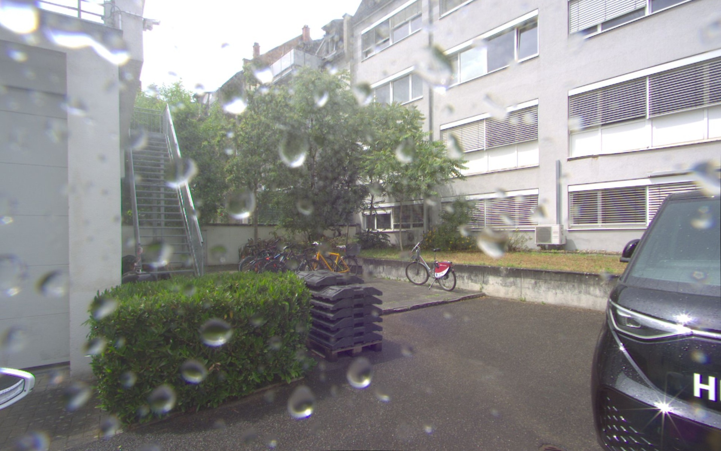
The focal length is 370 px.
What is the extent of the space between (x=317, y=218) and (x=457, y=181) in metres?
6.11

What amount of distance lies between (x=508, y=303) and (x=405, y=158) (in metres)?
6.73

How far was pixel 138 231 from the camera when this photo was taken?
7.37m

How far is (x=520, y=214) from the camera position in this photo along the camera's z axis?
45.3 ft

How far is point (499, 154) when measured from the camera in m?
14.4

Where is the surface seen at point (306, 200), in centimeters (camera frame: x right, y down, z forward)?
(-210, -119, 1418)

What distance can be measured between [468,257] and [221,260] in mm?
10625

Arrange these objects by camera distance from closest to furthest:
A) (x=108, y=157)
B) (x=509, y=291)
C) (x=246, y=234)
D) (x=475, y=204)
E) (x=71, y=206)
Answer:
(x=108, y=157)
(x=71, y=206)
(x=509, y=291)
(x=475, y=204)
(x=246, y=234)

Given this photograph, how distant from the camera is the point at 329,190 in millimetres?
13889

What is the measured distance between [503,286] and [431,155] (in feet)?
19.4

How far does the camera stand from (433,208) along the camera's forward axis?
16.6 meters

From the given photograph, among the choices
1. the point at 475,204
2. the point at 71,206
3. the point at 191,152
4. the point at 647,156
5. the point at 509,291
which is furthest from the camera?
the point at 191,152

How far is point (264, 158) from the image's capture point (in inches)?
527

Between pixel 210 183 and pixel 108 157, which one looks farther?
pixel 210 183

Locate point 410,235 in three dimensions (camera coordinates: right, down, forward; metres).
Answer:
(2.31, 0.15, 17.16)

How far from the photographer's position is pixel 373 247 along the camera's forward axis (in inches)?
608

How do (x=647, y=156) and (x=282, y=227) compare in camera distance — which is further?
(x=282, y=227)

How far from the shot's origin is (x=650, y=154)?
10.7m

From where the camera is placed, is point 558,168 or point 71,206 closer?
point 71,206

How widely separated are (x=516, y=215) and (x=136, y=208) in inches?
562

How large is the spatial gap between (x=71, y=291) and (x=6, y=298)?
2.06 feet

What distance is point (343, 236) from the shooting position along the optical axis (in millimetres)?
18732

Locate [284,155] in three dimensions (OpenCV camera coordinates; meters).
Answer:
(-2.54, -2.47, 12.24)
